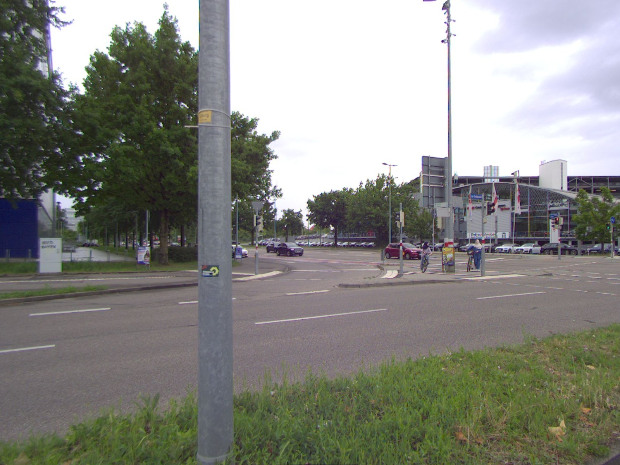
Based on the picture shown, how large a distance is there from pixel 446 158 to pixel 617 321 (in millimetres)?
15284

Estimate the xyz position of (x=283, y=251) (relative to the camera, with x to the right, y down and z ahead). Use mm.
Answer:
(-3328, 2391, 49285)

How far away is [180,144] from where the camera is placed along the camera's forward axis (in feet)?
73.3

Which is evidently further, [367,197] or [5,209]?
[367,197]

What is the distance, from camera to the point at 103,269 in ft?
58.1

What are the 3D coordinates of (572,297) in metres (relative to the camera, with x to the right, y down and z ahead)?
(6.74, 1.59, 9.58)

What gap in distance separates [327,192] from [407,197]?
14.6m

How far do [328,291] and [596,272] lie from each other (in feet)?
46.6

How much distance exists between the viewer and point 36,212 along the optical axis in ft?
107

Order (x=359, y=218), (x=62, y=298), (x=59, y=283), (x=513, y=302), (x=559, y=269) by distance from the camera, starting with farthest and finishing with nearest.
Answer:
(x=359, y=218) > (x=559, y=269) > (x=59, y=283) > (x=62, y=298) > (x=513, y=302)

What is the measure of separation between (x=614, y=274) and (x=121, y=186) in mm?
27095

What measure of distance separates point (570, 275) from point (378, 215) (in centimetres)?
4689

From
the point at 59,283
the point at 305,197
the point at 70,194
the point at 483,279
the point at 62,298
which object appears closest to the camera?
the point at 62,298

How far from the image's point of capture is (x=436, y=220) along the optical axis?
72.0ft

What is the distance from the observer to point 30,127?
60.6 feet

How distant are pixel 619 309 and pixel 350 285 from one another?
6.76 meters

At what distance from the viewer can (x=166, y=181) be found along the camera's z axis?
23181 mm

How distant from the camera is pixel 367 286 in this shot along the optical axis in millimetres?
11826

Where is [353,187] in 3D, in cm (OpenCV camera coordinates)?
(711, -700, 6204)

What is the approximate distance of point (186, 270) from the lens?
19.1 m

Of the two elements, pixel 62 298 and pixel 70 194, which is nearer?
pixel 62 298

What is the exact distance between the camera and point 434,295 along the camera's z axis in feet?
32.3
